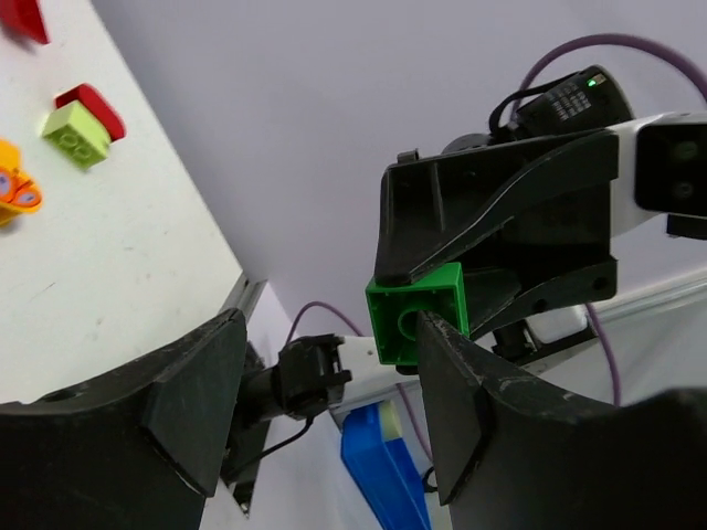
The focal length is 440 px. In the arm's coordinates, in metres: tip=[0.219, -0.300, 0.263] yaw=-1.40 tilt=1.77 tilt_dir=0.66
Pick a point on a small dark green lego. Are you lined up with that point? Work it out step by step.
Small dark green lego: pixel (393, 306)
Where the gripper would land if lowered vertically: (329, 317)
Error right in the picture ≈ 0.008 m
Error up in the picture ≈ 0.008 m
Picture right, in the arm's axes = (cos(yaw), sin(yaw)) = (cos(-1.40), sin(-1.40)) = (0.170, -0.985)
Picture up, in the arm's axes = (-sin(yaw), cos(yaw)) = (0.985, 0.170)
Move = error right × picture right + error up × picture up = 0.008 × (0.170, -0.985) + 0.008 × (0.985, 0.170) = (0.009, -0.007) m
Target = tip + move = (0.219, -0.300) + (0.009, -0.007) = (0.228, -0.307) m
Length of the move = √(0.009² + (-0.007)²) = 0.011 m
Lined up (within 0.02 m)? 0.011 < 0.02, so yes
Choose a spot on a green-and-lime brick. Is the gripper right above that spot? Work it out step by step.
Green-and-lime brick: pixel (74, 131)
Where the gripper would land if lowered vertically: (329, 317)
Error right in the picture ≈ -0.146 m
Error up in the picture ≈ 0.291 m
Picture right, in the arm's axes = (cos(yaw), sin(yaw)) = (cos(-1.40), sin(-1.40)) = (0.170, -0.985)
Picture up, in the arm's axes = (-sin(yaw), cos(yaw)) = (0.985, 0.170)
Move = error right × picture right + error up × picture up = -0.146 × (0.170, -0.985) + 0.291 × (0.985, 0.170) = (0.262, 0.193) m
Target = tip + move = (0.219, -0.300) + (0.262, 0.193) = (0.481, -0.107) m
Length of the move = √(0.262² + 0.193²) = 0.325 m
Lined up (within 0.02 m)? 0.325 ≥ 0.02, so no
